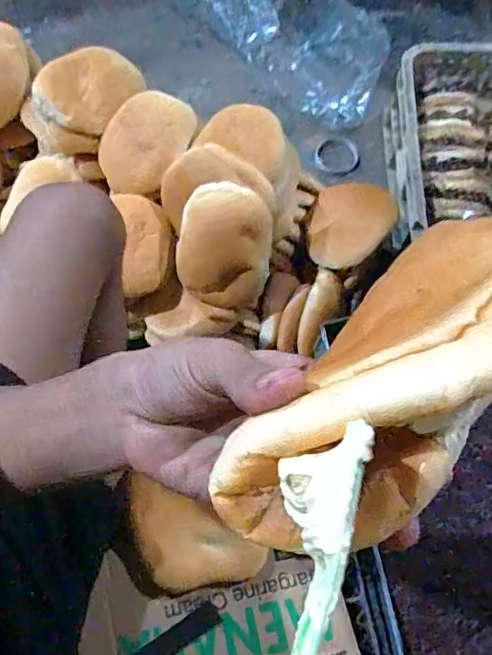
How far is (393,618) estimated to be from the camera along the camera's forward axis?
1.842 feet

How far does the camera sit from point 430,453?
0.564ft

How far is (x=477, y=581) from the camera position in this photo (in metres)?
0.566

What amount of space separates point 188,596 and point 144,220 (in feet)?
1.830

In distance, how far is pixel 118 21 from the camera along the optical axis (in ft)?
4.533

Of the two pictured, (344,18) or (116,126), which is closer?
(116,126)

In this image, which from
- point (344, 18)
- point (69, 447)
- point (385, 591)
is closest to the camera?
point (69, 447)

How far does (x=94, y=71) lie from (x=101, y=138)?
0.376 ft

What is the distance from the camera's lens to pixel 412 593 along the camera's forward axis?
56.9 centimetres

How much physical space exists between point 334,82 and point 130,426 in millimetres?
1214

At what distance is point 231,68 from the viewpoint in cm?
131.4

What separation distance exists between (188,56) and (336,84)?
35.2 centimetres

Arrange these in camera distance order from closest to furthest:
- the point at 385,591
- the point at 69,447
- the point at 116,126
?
the point at 69,447 < the point at 385,591 < the point at 116,126

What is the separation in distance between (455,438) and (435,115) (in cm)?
112.3

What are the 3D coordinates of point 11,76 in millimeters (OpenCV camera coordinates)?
(-413, -419, 986)

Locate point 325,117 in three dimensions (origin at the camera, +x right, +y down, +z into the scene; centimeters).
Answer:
(15.6, -41.9, 123.4)

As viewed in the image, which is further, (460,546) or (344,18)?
(344,18)

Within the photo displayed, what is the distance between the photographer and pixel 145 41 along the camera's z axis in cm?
138.9

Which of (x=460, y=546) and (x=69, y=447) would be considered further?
(x=460, y=546)

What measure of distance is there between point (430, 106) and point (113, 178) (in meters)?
0.668

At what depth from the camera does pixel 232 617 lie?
532 mm

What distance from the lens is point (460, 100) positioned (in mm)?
1179

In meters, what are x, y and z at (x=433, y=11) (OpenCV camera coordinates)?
(0.425, -0.712, 1.429)
